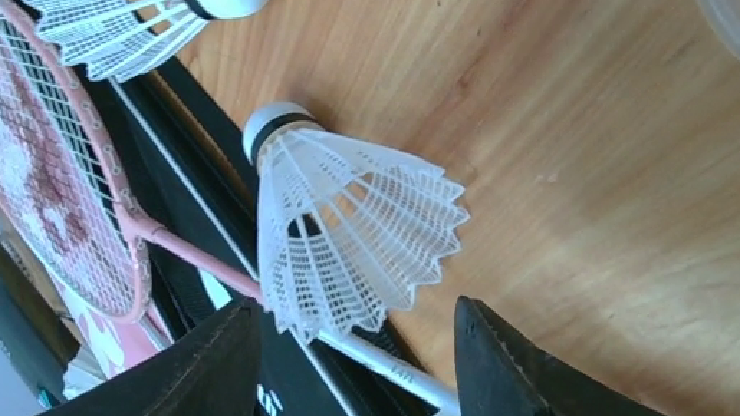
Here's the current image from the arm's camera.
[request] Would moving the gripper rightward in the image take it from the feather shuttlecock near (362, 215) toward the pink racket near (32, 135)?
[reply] No.
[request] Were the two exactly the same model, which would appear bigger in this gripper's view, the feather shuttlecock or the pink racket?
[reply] The feather shuttlecock.
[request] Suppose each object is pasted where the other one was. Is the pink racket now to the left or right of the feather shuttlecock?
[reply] Right.
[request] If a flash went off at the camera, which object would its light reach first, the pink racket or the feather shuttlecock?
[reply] The feather shuttlecock.
